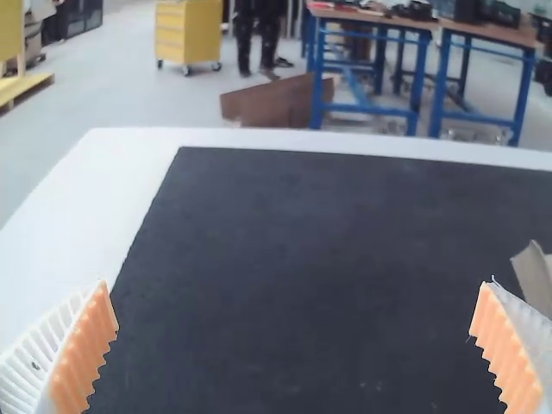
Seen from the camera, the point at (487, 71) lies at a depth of 5.63 meters.
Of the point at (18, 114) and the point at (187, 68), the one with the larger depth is the point at (187, 68).
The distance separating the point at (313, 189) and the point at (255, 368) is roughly 0.41 meters.
